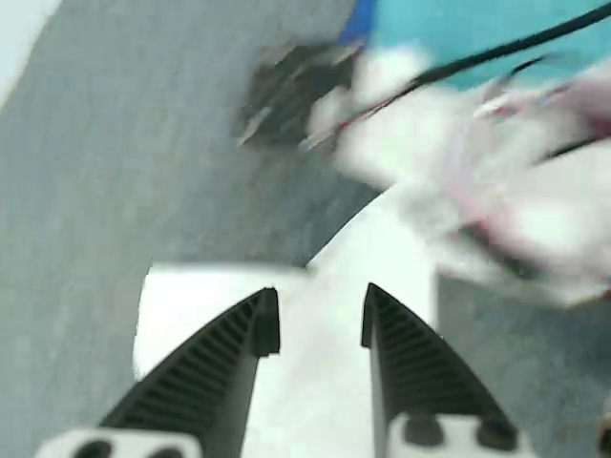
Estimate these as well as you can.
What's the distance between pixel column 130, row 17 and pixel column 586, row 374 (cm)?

Around 42.0 cm

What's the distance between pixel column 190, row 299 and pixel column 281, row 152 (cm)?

Around 12.3 cm

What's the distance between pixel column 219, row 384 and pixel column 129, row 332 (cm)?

Around 24.2 cm

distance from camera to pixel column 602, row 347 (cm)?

Around 24.5 cm

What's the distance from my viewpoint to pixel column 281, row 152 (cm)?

Around 31.2 cm

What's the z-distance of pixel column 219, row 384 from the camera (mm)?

Around 93 mm

